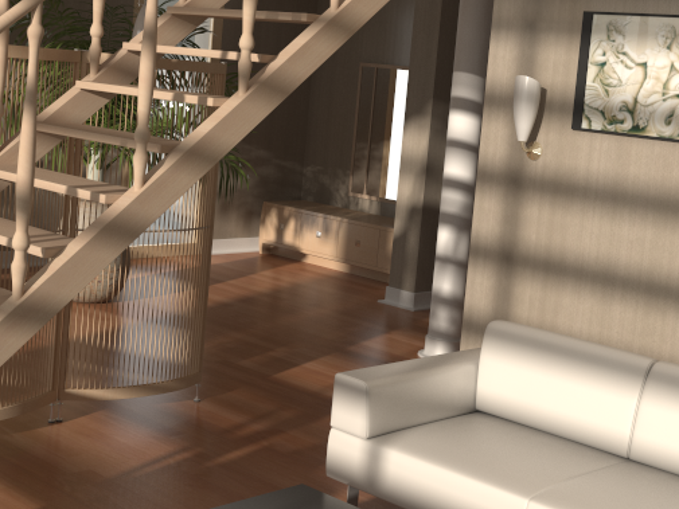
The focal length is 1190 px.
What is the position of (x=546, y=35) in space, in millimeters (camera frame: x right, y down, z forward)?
(873, -923, 4944)

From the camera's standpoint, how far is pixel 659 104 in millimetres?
4581

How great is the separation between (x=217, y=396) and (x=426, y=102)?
3.20 metres

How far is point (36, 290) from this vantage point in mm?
3763

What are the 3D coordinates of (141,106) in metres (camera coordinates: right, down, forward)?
(-0.65, -0.49, 3.94)

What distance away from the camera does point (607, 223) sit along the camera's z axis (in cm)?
480

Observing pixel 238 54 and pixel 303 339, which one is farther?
pixel 303 339

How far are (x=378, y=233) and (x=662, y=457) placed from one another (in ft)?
17.9

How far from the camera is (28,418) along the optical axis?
5.42m

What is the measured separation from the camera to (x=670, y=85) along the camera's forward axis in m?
4.54

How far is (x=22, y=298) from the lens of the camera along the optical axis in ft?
12.3

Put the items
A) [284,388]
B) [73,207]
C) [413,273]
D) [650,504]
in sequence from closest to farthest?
[650,504] → [73,207] → [284,388] → [413,273]

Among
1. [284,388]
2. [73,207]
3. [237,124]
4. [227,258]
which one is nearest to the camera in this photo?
[237,124]

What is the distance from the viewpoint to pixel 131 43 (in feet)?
16.0

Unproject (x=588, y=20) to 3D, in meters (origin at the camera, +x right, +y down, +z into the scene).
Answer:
(1.02, -0.95, 4.77)

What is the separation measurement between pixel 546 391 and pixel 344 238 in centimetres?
533

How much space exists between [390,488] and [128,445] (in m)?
1.45

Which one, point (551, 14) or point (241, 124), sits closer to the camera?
point (241, 124)

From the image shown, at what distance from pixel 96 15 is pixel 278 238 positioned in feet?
18.1

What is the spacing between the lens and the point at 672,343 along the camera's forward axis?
4621 millimetres

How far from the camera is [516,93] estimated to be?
192 inches

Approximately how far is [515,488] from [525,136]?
164cm

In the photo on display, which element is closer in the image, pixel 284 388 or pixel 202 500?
pixel 202 500
